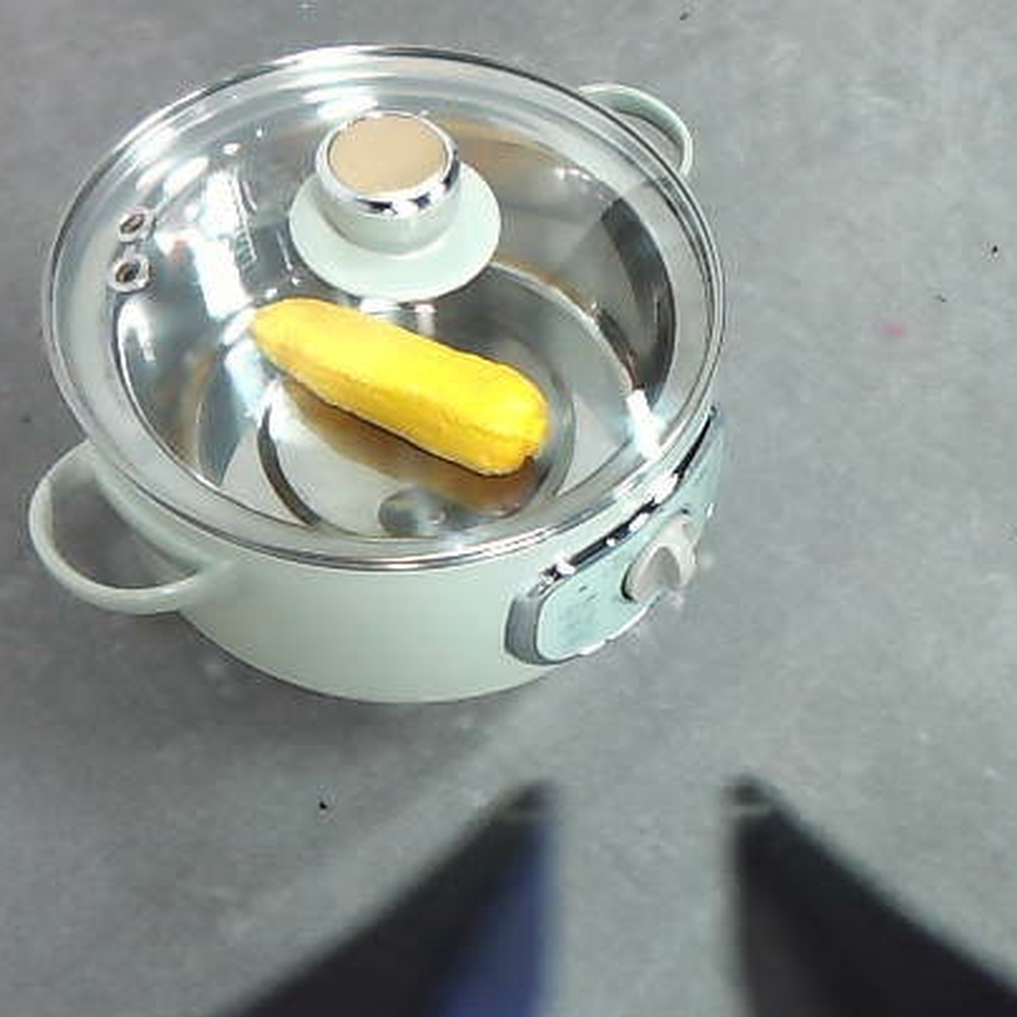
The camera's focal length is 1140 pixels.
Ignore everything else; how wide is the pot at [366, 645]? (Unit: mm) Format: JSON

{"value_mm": 228}

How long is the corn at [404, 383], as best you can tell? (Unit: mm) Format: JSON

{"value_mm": 131}

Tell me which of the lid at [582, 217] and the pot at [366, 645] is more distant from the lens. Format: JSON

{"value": "lid"}

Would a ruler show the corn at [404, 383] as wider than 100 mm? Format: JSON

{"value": false}

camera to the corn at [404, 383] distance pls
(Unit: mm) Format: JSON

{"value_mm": 456}

